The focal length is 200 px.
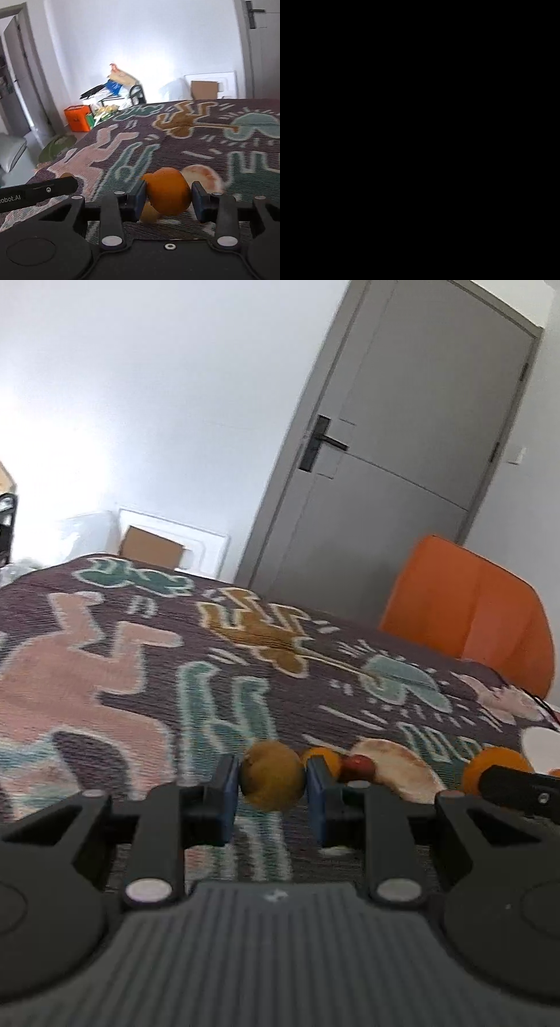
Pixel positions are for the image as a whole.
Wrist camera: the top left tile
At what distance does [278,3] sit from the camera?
0.929 meters

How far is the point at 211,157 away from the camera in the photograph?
11.00 inches

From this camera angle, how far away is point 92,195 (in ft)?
0.954

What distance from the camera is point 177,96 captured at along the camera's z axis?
160.6 cm

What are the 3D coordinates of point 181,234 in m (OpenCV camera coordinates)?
(0.042, 0.102, 0.191)

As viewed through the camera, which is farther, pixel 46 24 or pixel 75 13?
pixel 46 24

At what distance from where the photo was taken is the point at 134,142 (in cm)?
39.3

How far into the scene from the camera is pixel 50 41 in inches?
89.82

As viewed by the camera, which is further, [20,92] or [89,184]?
[20,92]

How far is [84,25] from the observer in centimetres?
190.9

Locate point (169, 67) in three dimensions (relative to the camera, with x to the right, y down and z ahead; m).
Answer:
(0.256, -0.668, 1.724)

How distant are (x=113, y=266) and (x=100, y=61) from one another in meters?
2.267

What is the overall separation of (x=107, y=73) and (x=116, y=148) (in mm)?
1910

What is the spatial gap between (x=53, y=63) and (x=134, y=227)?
9.029 feet

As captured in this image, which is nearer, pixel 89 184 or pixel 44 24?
pixel 89 184

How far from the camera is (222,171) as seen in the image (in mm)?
250

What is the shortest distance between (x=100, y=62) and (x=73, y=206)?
7.346 ft

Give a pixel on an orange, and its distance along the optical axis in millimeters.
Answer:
(169, 191), 119 millimeters
